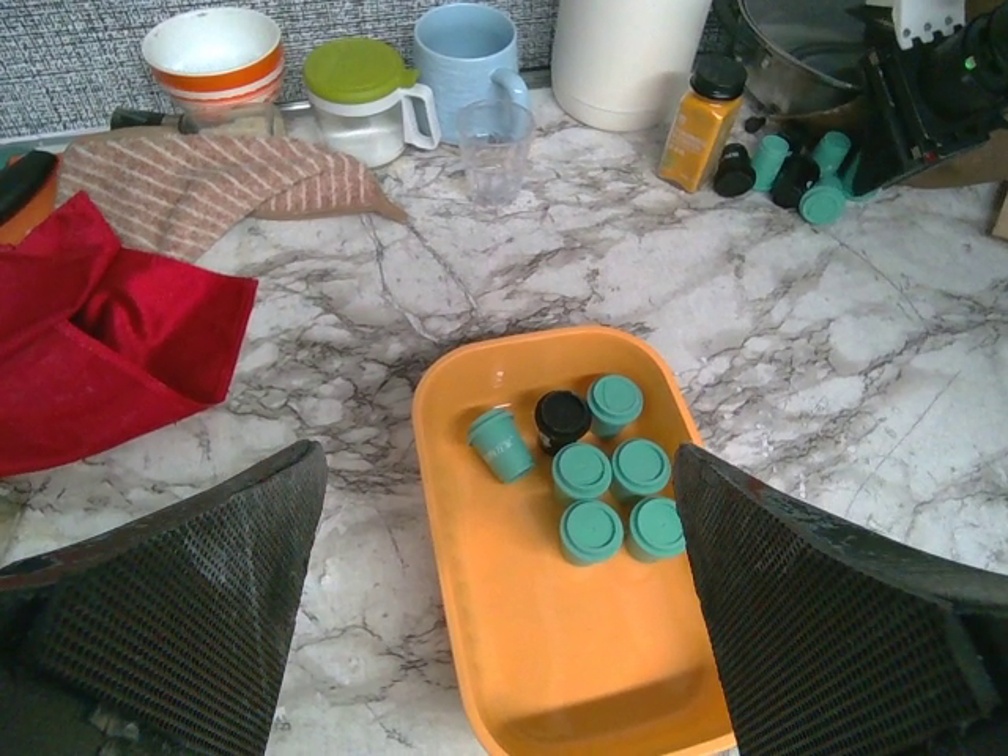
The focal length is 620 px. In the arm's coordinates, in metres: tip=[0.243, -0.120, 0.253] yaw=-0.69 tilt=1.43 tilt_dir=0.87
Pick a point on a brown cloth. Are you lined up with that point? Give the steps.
Brown cloth: pixel (169, 192)
Spot straight below the gripper: (473, 630)
Gap right in the picture ≈ -0.246 m
Gap up in the picture ≈ 0.313 m
Picture right, in the arm's axes = (cos(yaw), sin(yaw)) = (cos(-0.69), sin(-0.69)) = (0.771, -0.637)
Picture up, in the arm's axes = (-sin(yaw), cos(yaw)) = (0.637, 0.771)
Move = gap right × picture right + gap up × picture up = -0.246 × (0.771, -0.637) + 0.313 × (0.637, 0.771) = (0.010, 0.398) m
Goal = tip + move = (0.243, -0.120) + (0.010, 0.398) = (0.253, 0.278) m
Length of the move = √(0.010² + 0.398²) = 0.398 m
Lined up (within 0.02 m)? 0.398 ≥ 0.02, so no
